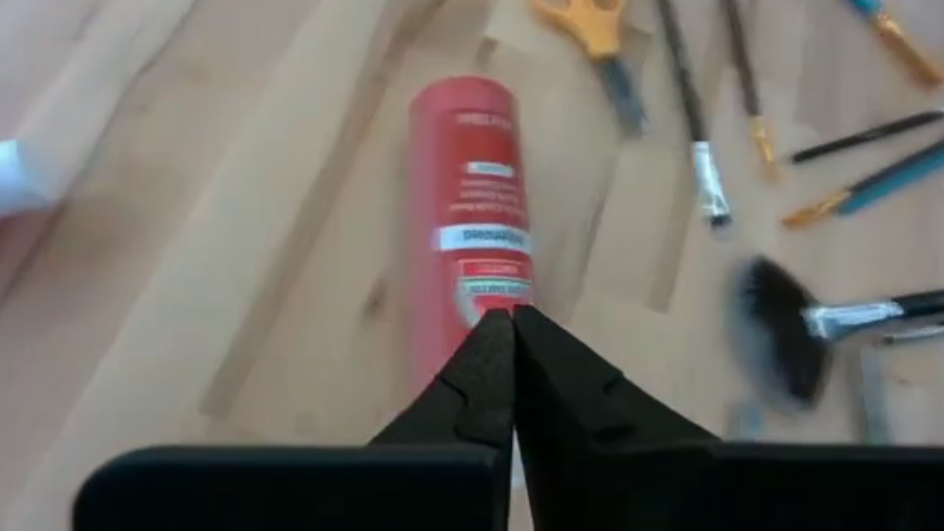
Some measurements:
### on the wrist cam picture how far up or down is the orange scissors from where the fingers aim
65mm up

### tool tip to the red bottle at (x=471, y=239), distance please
93mm

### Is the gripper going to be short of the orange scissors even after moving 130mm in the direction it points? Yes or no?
Yes

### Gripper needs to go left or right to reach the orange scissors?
Right

